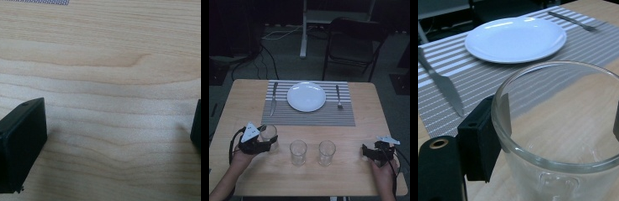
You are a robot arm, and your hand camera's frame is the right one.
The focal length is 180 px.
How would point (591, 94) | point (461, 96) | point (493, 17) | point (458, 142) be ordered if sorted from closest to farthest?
point (458, 142), point (591, 94), point (461, 96), point (493, 17)

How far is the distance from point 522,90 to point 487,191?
0.393 feet

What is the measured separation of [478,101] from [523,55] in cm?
12.6

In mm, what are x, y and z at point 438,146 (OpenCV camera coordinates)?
(-30, 17, 74)

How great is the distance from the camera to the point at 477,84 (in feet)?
0.98

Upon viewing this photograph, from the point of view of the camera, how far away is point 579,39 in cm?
37.7

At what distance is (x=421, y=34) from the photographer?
5.351 ft

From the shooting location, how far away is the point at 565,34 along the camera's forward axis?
1.173ft

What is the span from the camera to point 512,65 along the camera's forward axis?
327mm

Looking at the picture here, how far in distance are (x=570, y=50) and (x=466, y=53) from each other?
8.01 inches

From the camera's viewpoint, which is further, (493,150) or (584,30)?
(584,30)

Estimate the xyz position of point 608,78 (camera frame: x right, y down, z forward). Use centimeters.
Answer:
(5.0, -1.3, 9.6)

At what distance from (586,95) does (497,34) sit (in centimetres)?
33.7

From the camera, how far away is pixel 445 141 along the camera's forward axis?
74mm

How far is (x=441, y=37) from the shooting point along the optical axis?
180.7 cm

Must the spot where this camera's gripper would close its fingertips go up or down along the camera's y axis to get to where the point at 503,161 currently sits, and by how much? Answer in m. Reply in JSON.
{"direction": "down", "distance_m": 0.057}

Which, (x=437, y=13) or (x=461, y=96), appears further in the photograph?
(x=437, y=13)

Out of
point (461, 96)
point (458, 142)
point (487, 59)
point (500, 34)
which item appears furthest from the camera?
point (500, 34)

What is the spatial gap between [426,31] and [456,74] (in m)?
1.81

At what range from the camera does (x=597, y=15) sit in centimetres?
47.2

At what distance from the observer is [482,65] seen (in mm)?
335

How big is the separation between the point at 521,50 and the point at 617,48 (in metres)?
0.19

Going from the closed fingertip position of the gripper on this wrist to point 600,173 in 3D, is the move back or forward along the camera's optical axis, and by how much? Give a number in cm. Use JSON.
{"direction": "back", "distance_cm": 5.4}

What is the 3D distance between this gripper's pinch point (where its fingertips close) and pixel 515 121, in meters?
0.03

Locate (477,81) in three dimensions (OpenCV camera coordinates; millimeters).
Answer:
(-63, -30, 303)

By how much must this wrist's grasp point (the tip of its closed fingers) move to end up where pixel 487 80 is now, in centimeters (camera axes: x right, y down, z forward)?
(-7.6, -3.9, 19.2)

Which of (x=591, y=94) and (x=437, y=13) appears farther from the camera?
(x=437, y=13)
